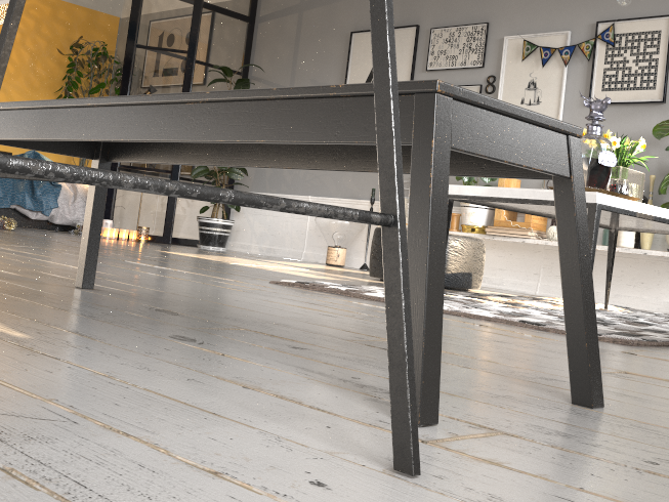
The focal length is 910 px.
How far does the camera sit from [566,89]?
6.51 meters

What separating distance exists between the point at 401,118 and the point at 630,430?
1.81 feet

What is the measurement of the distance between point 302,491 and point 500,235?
19.0 ft

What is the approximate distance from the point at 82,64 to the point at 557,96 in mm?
6036

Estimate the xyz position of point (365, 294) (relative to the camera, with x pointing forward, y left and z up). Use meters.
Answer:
(3.67, -0.13, -0.17)

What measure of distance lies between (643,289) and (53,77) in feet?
24.3

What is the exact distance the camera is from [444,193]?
1.22 meters

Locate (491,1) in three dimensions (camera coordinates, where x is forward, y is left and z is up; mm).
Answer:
(7060, -1250, 1990)

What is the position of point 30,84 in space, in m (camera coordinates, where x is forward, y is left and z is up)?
(10.43, 3.47, 1.91)

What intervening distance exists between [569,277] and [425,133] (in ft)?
1.35

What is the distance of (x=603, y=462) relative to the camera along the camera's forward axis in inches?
42.2

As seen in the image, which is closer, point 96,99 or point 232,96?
point 232,96

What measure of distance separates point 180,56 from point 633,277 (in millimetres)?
4519

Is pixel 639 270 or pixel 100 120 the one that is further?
pixel 639 270

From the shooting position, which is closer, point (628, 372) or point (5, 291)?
point (628, 372)

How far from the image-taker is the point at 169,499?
753 mm

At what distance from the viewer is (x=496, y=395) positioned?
1.48 meters

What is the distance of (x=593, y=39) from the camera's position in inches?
249

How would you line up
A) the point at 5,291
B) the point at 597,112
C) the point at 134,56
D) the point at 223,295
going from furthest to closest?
the point at 134,56 → the point at 597,112 → the point at 223,295 → the point at 5,291

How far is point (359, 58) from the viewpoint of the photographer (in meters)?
8.05

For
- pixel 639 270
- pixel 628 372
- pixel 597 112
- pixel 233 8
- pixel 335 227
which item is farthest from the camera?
pixel 233 8

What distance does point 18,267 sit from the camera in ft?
10.4

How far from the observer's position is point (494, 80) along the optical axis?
6.97 m
